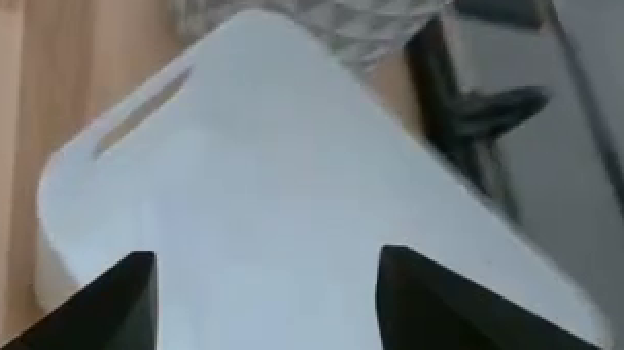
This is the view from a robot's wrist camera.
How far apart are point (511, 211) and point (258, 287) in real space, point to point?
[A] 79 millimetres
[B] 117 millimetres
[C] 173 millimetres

[C]

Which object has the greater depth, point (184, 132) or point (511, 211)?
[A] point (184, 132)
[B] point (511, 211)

[B]

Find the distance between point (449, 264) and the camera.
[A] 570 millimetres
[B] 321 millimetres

[B]

